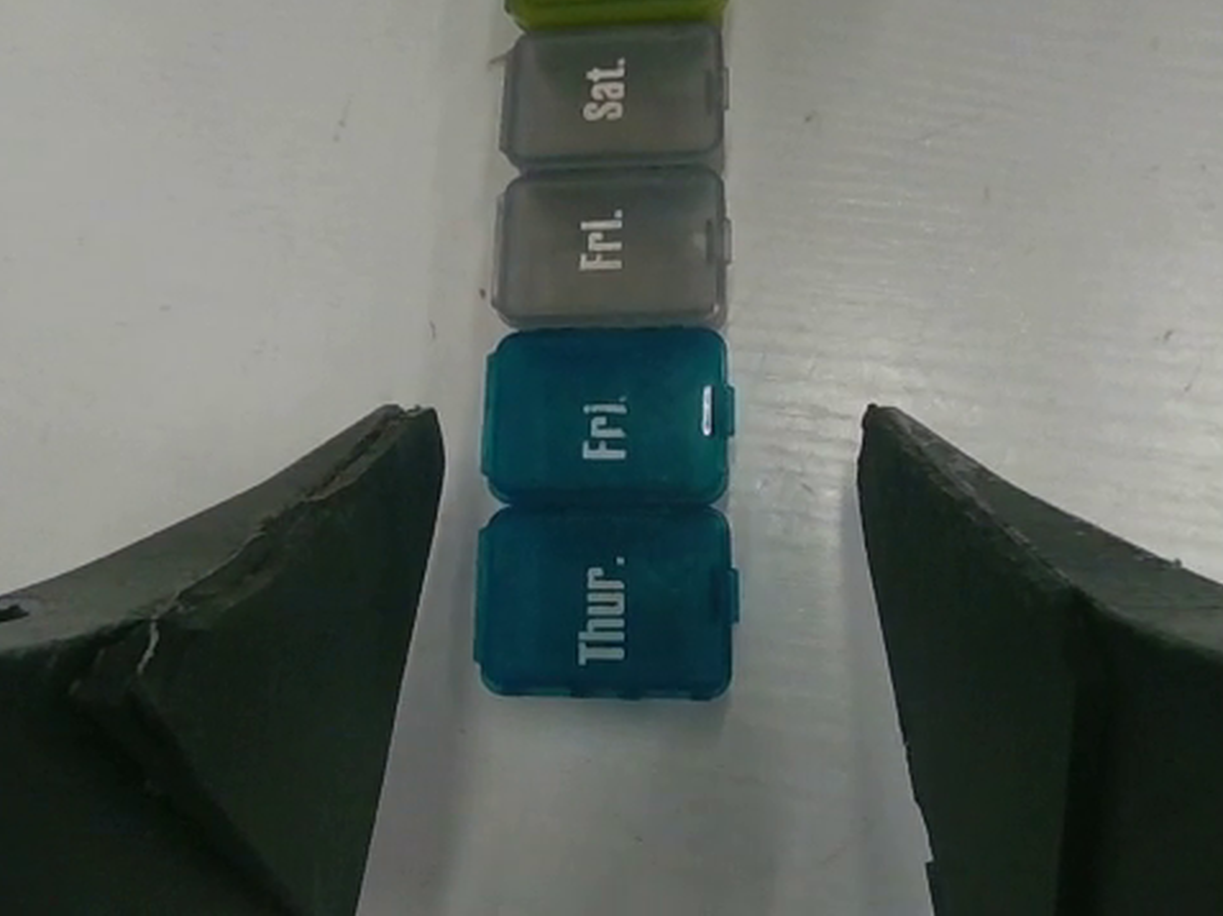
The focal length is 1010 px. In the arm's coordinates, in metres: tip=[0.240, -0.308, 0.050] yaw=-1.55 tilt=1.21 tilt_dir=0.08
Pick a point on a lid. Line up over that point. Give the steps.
Lid: pixel (599, 602)
Where the gripper would land: (652, 445)
Error right in the picture ≈ -0.008 m
Error up in the picture ≈ -0.024 m
Picture right, in the arm's axes = (cos(yaw), sin(yaw)) = (cos(-1.55), sin(-1.55)) = (0.021, -1.000)
Picture up, in the arm's axes = (-sin(yaw), cos(yaw)) = (1.000, 0.021)
Move = error right × picture right + error up × picture up = -0.008 × (0.021, -1.000) + (-0.024) × (1.000, 0.021) = (-0.024, 0.007) m
Goal = tip + move = (0.240, -0.308) + (-0.024, 0.007) = (0.216, -0.301) m
Length of the move = √((-0.024)² + 0.007²) = 0.025 m
Lined up before moving (within 0.02 m)? 0.025 ≥ 0.02, so no
